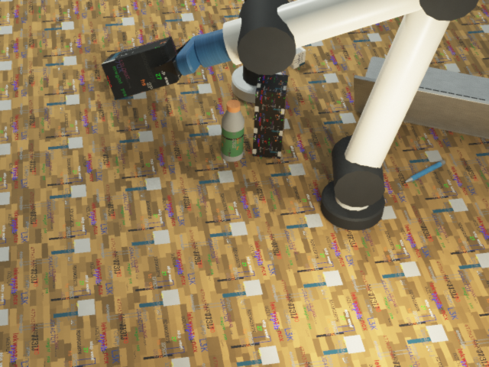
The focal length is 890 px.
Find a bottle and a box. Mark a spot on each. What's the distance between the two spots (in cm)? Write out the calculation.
Bottle: at (232, 132), depth ~ 196.4 cm
Box: at (270, 115), depth ~ 195.3 cm
Offset in the image plane ~ 9.0 cm
Depth offset = 196.4 - 195.3 = 1.1 cm
Total distance = sqrt(offset in the image plane**2 + depth offset**2) = sqrt(9.0**2 + 1.1**2) = 9.1 cm
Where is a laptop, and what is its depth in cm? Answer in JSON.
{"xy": [438, 103], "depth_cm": 198.0}
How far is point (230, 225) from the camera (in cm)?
187.9
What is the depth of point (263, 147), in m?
2.019
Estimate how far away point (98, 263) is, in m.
1.789
